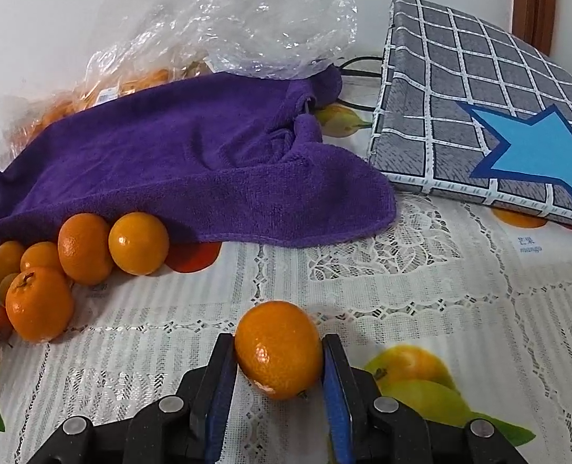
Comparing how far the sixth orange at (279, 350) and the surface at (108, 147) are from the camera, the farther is the surface at (108, 147).
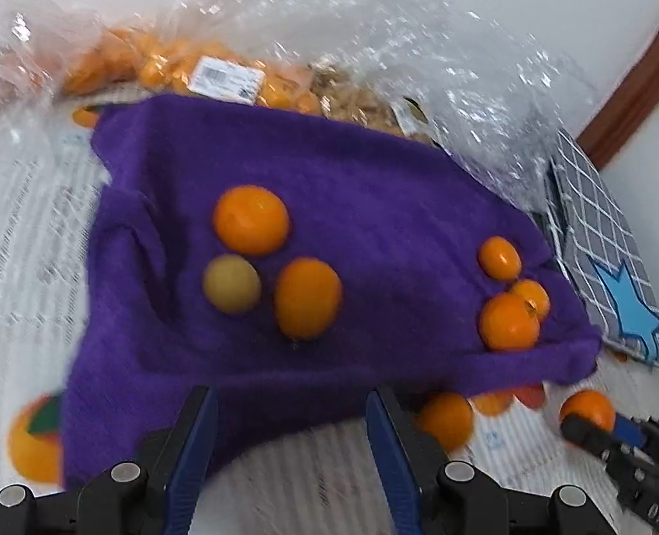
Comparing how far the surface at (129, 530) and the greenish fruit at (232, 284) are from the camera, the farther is the greenish fruit at (232, 284).
